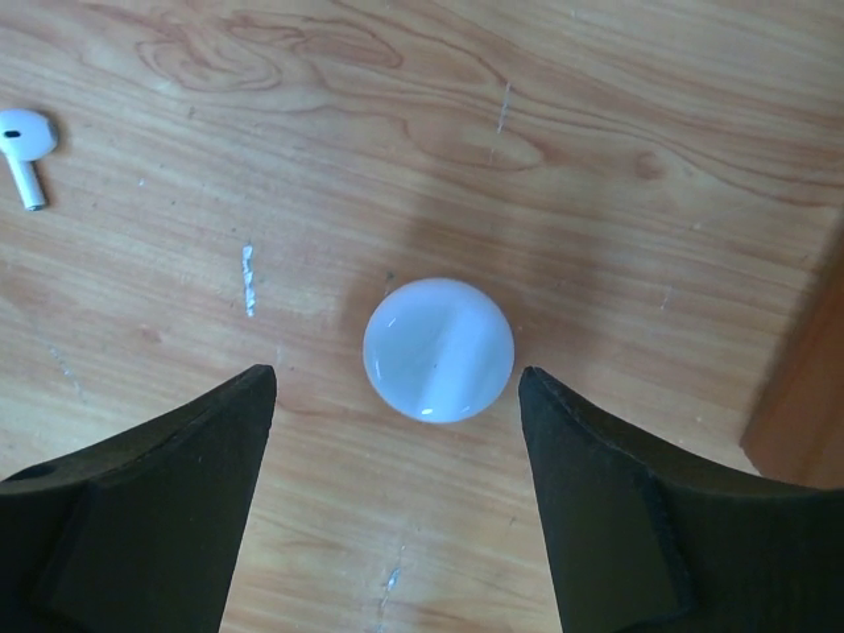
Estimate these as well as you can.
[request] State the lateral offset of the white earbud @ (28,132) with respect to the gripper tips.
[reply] left: 11.9 cm
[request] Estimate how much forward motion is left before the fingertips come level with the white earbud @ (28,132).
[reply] 6.8 cm
